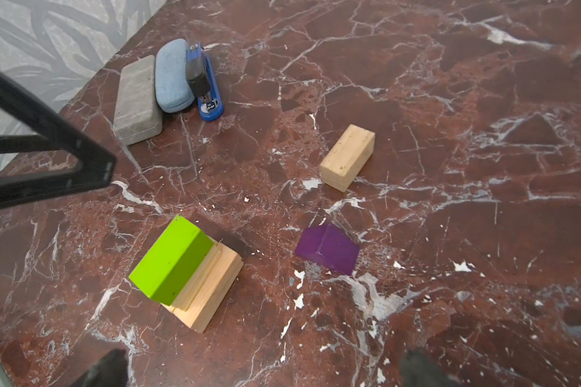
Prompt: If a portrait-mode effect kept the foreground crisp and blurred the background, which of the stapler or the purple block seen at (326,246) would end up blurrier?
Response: the stapler

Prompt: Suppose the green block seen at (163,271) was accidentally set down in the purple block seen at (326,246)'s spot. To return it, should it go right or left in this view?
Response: left

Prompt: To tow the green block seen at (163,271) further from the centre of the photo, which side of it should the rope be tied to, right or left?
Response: left

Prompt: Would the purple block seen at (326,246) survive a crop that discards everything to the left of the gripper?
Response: yes

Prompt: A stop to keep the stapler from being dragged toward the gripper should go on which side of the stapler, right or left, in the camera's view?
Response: right

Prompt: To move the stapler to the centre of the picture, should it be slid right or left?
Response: right

